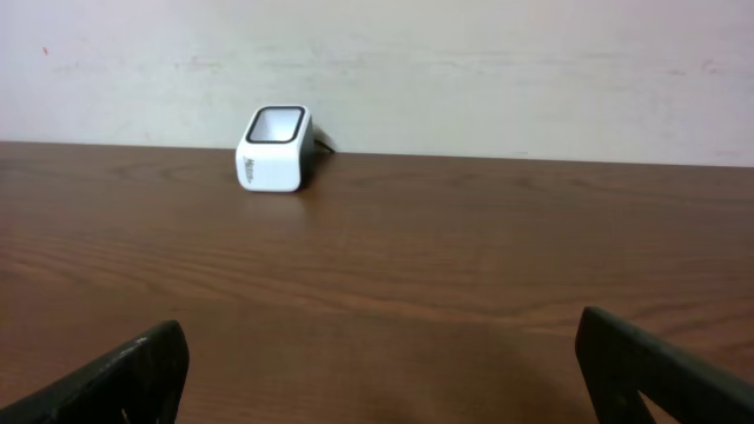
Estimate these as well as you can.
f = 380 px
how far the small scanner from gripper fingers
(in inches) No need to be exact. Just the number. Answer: 17
